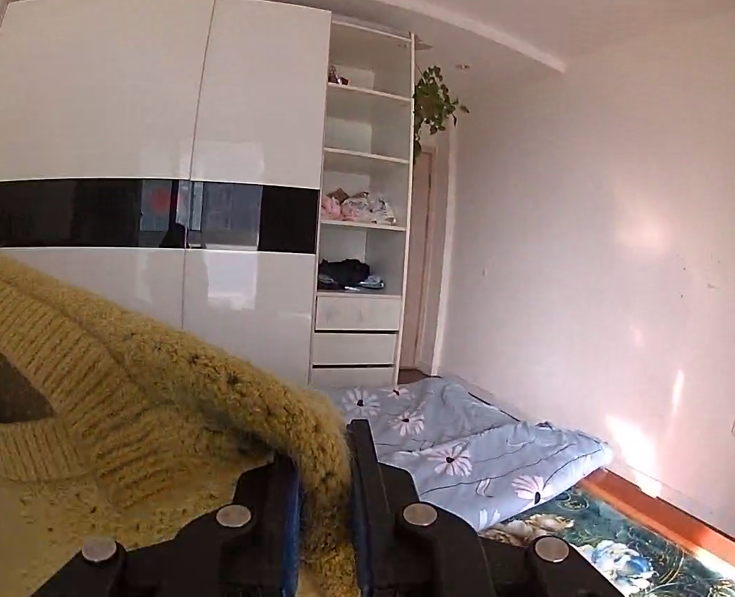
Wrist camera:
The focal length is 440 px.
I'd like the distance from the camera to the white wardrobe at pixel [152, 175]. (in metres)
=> 1.636 m
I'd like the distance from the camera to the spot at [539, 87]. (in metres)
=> 2.697 m
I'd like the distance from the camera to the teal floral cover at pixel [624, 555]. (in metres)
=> 0.703 m
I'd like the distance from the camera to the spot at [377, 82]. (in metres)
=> 2.345 m
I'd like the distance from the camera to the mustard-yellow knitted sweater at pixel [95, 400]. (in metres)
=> 0.101 m
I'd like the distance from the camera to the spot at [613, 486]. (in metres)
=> 1.017 m
